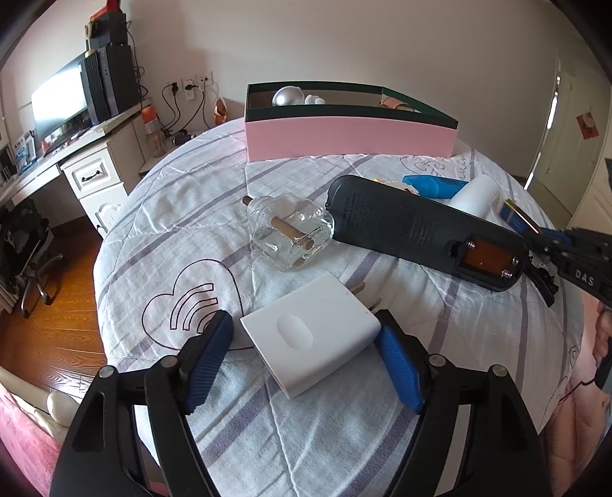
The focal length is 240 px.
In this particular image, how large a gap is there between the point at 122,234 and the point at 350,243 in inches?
7.35

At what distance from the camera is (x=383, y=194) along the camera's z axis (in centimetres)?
12.8

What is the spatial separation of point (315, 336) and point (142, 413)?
0.101 meters

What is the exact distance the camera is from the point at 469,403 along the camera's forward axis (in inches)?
2.13

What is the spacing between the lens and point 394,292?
127mm

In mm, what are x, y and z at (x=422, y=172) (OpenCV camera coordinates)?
(139, -90, 233)

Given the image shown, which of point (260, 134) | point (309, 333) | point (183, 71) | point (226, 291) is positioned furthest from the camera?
point (183, 71)

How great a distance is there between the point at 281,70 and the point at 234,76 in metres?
0.255

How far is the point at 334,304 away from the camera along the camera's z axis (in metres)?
0.101

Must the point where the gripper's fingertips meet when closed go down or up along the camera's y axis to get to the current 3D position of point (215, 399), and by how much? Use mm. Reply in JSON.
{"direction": "down", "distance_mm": 33}

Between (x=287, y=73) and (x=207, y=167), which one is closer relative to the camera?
(x=207, y=167)

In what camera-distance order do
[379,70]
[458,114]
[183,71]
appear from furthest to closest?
1. [458,114]
2. [379,70]
3. [183,71]

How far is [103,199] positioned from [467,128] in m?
2.465

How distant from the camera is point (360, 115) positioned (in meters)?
0.221

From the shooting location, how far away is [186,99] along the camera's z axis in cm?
97.7

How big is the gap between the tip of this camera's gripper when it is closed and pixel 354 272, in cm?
4.0

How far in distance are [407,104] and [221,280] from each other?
40.6 centimetres

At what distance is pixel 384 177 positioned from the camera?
0.219 metres

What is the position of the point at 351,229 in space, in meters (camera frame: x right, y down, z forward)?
(0.031, -0.013, 0.143)

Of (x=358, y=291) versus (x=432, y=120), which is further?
(x=432, y=120)

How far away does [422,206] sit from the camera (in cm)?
12.3

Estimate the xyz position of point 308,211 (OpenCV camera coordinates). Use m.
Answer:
(0.005, -0.027, 0.160)

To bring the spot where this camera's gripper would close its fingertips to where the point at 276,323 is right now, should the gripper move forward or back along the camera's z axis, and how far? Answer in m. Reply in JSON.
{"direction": "back", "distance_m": 0.036}

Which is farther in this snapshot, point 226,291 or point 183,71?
point 183,71

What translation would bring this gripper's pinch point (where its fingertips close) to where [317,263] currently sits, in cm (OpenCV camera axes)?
(1.0, -2.7, 1.2)

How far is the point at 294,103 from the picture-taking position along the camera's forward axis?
262mm
